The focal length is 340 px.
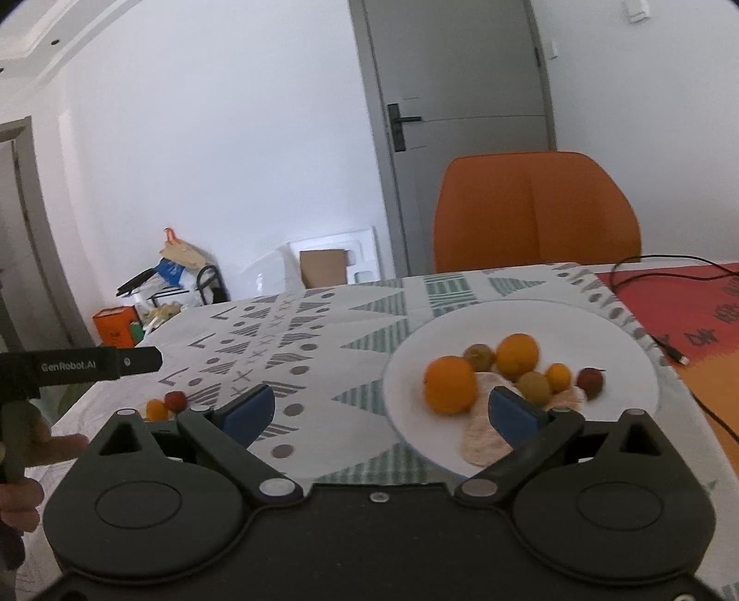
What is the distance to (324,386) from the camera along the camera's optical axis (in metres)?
0.305

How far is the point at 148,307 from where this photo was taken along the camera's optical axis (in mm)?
1795

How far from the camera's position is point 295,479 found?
8.52 inches

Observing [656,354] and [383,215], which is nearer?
[656,354]

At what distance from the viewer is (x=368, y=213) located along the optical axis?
1658 millimetres

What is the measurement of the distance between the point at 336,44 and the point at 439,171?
819 mm

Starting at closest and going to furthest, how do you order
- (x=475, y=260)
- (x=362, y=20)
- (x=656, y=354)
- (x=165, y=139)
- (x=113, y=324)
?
(x=656, y=354) → (x=475, y=260) → (x=362, y=20) → (x=165, y=139) → (x=113, y=324)

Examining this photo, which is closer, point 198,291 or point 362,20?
point 362,20

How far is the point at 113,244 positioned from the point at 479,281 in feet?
8.029

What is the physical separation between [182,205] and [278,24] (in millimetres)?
1144

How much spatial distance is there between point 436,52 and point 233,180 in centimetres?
121.4

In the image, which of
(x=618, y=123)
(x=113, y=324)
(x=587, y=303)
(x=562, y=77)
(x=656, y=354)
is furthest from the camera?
(x=113, y=324)

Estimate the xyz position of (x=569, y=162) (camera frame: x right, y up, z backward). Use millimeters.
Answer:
(431, 328, -649)

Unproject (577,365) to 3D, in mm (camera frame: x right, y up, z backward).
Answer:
(164, -49, -251)

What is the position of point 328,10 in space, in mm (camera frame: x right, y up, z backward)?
(-249, 1438, -1206)

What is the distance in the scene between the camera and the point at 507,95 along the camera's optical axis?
52.35 inches

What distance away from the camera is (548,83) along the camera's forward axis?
4.120ft

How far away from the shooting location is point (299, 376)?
0.319 m

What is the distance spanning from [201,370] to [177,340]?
0.450 feet

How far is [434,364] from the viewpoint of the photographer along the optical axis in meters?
0.248

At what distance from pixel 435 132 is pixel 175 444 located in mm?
1644

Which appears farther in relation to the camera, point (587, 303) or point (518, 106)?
point (518, 106)

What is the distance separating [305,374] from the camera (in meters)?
0.321
